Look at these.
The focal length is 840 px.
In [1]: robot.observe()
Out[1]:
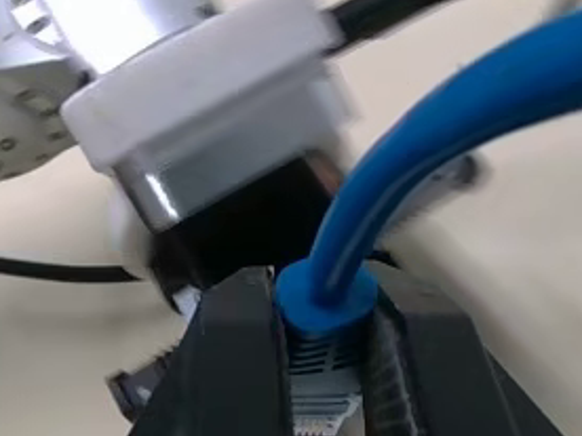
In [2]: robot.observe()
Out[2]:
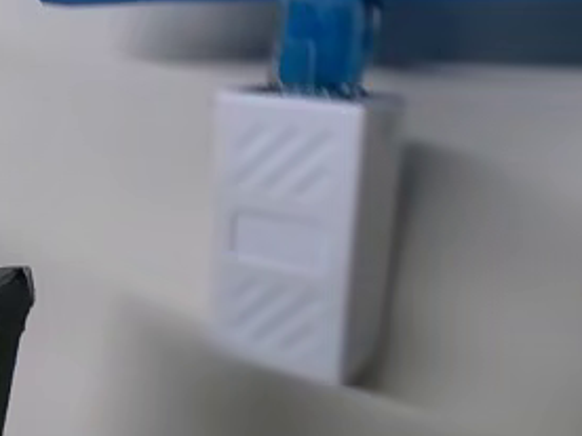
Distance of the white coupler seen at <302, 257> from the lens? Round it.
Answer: 4 inches
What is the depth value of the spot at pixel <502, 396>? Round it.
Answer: 5 inches
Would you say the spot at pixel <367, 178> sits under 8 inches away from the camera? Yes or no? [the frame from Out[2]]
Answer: yes
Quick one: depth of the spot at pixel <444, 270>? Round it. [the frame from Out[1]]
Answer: 10 inches
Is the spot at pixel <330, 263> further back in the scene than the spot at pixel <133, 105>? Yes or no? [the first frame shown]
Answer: no
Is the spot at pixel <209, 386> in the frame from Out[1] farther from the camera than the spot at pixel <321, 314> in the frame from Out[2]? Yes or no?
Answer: no
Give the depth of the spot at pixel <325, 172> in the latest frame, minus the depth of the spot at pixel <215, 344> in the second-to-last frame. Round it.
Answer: 1 inch
